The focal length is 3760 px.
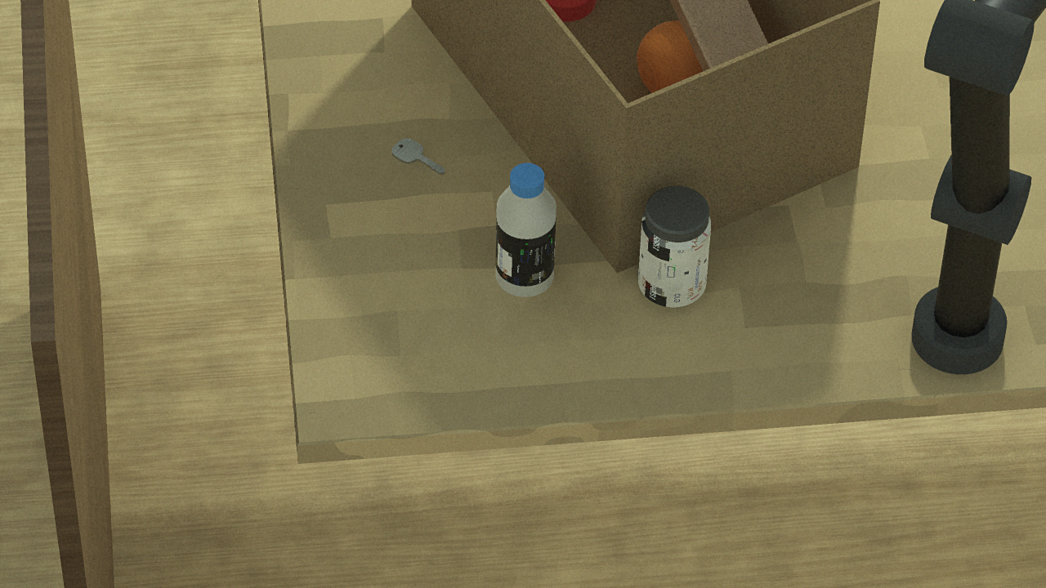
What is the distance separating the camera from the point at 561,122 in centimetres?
335.3

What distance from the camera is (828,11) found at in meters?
3.382

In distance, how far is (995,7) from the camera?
2900 mm

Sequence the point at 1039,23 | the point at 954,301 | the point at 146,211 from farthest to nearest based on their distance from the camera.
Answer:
the point at 146,211
the point at 1039,23
the point at 954,301

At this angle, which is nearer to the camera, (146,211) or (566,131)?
(566,131)

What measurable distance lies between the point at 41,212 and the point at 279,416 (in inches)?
42.70

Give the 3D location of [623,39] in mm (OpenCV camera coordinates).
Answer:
(95, -241, 3555)

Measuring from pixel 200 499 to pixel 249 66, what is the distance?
0.654 meters

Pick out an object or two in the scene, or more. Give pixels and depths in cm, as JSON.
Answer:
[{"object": "key", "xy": [413, 154], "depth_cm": 345.8}]

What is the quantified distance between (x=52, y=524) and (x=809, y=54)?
1.228 metres

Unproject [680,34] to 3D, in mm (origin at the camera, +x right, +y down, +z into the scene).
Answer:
(145, -239, 3457)

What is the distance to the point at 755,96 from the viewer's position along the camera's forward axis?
329.5 centimetres

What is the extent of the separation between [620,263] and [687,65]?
21.0 centimetres

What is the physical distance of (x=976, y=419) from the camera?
424.5 centimetres

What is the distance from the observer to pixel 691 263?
3302 millimetres

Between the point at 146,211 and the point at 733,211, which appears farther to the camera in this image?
the point at 146,211

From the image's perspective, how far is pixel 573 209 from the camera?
341.1 centimetres

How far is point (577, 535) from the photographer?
13.562 ft
